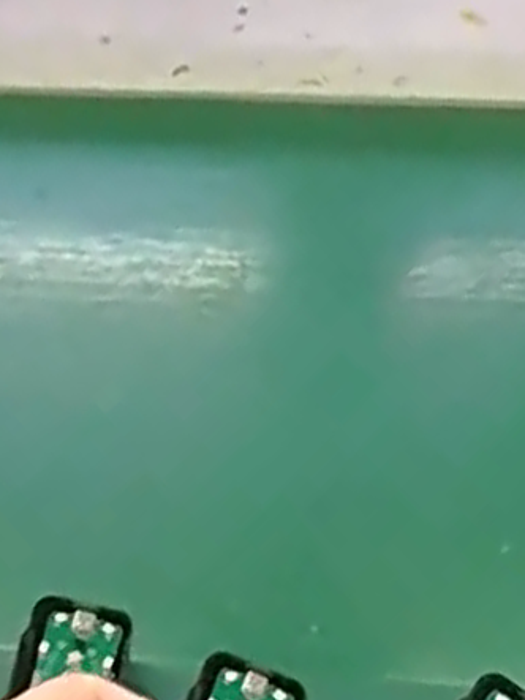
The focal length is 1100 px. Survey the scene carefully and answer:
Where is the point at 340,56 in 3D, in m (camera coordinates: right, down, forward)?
(0.054, -0.204, 0.773)

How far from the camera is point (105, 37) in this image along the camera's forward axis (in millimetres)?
797

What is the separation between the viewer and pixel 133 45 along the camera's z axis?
0.794 meters

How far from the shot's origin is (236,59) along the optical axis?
0.772 meters

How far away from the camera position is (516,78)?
29.66 inches

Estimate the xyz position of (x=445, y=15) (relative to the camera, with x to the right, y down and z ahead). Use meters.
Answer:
(0.132, -0.241, 0.803)

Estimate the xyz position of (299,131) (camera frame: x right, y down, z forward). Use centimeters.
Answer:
(2.4, -13.9, 70.5)

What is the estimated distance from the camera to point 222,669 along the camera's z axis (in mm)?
431

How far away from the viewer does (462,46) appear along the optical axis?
781mm

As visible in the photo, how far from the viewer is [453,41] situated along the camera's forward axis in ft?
2.576

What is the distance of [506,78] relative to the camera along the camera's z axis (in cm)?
75.5

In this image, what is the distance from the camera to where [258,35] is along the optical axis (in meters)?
0.796
